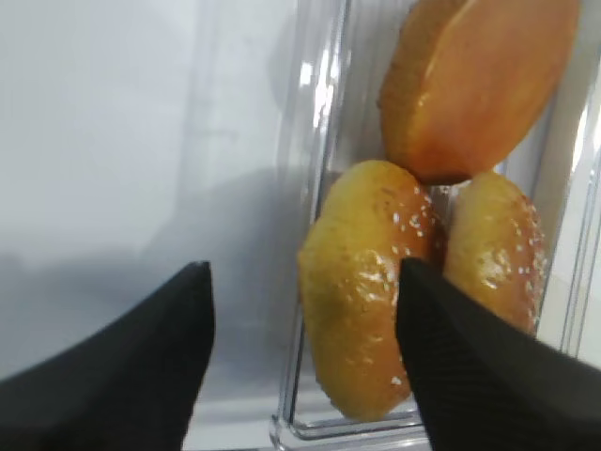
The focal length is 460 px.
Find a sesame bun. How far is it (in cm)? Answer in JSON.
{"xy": [378, 220], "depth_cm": 14.5}
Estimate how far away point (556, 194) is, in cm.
24.7
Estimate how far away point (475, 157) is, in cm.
19.9
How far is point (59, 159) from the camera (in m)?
0.167
